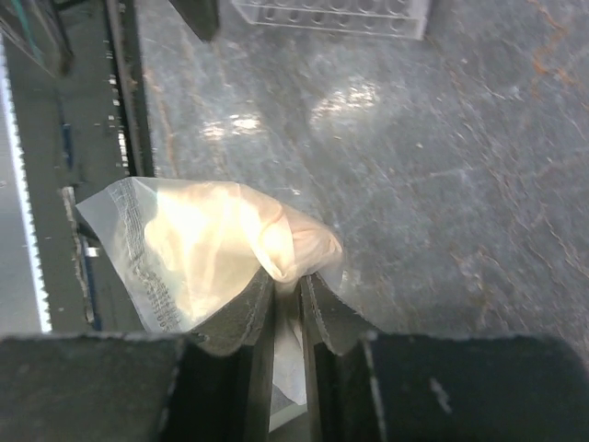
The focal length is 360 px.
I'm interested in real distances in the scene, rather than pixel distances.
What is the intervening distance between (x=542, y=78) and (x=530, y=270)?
0.127 meters

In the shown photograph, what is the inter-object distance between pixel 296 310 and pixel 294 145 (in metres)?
0.178

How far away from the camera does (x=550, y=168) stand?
0.236 meters

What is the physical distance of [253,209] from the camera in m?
0.131

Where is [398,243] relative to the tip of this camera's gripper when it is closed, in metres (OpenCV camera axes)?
(0.079, -0.005, 0.115)

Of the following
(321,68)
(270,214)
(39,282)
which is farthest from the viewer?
(39,282)

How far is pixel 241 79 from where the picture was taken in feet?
0.939

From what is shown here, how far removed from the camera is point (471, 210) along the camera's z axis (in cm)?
25.0

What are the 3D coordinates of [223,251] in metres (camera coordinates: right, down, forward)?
(-0.026, 0.011, 0.136)

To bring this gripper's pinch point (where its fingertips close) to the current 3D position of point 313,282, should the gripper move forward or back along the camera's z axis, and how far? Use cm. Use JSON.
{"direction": "back", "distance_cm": 3.2}

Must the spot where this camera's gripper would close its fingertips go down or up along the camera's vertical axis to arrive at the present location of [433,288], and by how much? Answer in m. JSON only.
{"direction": "down", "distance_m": 0.028}

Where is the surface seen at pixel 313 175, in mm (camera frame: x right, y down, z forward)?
(16, -36, 277)

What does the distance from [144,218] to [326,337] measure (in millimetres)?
104

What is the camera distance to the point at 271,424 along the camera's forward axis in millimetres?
232

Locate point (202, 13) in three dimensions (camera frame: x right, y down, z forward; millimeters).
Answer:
(-47, -108, 185)

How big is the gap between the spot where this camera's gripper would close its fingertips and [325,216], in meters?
0.133

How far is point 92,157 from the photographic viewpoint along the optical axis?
1.066ft

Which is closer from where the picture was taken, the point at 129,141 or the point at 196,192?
the point at 196,192

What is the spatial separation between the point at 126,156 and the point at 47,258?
0.434 feet

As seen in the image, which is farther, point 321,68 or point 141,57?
point 141,57

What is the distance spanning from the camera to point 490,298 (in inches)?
9.88

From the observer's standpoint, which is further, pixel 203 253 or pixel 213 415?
pixel 203 253

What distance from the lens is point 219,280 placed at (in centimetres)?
14.2

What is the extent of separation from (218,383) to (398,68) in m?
0.260

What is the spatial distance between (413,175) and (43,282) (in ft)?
1.163

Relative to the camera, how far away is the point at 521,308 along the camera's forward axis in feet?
0.808

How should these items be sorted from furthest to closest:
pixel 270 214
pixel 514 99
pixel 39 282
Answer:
pixel 39 282, pixel 514 99, pixel 270 214
